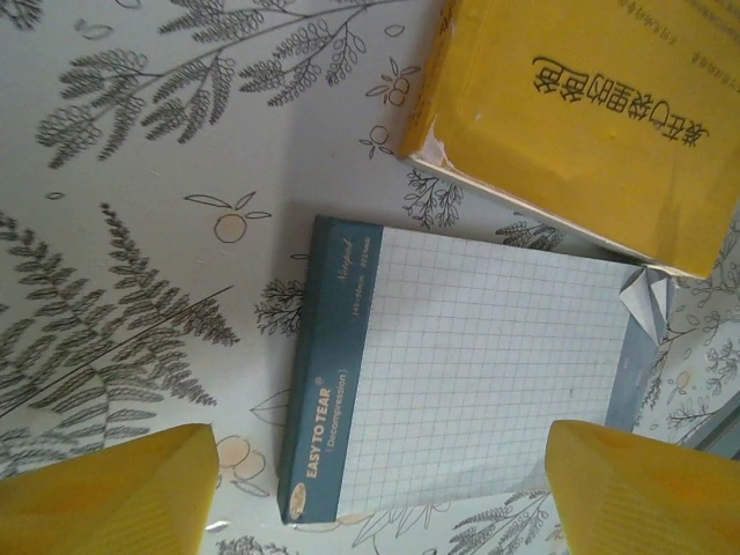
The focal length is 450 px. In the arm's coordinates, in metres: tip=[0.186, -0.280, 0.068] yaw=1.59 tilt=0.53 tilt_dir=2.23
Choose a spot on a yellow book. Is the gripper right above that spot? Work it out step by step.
Yellow book: at (590, 115)
Where the gripper would land: (325, 382)
Gap right in the image ≈ 0.094 m
Gap up in the image ≈ 0.078 m
Image right, in the arm's axes = (cos(yaw), sin(yaw)) = (cos(1.59), sin(1.59)) = (-0.019, 1.000)
Image up, in the arm's axes = (-sin(yaw), cos(yaw)) = (-1.000, -0.019)
Move = gap right · image right + gap up · image up = 0.094 · (-0.019, 1.000) + 0.078 · (-1.000, -0.019) = (-0.080, 0.093) m
Goal = tip + move = (0.186, -0.280) + (-0.080, 0.093) = (0.106, -0.187) m
Length of the move = √((-0.080)² + 0.093²) = 0.123 m
Lined up (within 0.02 m)? 0.123 ≥ 0.02, so no
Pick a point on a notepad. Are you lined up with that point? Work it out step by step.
Notepad: at (463, 359)
Where the gripper would land: (325, 382)
Gap right in the image ≈ 0.047 m
Gap up in the image ≈ -0.001 m
Image right, in the arm's axes = (cos(yaw), sin(yaw)) = (cos(1.59), sin(1.59)) = (-0.019, 1.000)
Image up, in the arm's axes = (-sin(yaw), cos(yaw)) = (-1.000, -0.019)
Move = gap right · image right + gap up · image up = 0.047 · (-0.019, 1.000) + (-0.001) · (-1.000, -0.019) = (0.000, 0.047) m
Goal = tip + move = (0.186, -0.280) + (0.000, 0.047) = (0.186, -0.233) m
Length of the move = √(0.000² + 0.047²) = 0.047 m
Lined up (within 0.02 m)? 0.047 ≥ 0.02, so no
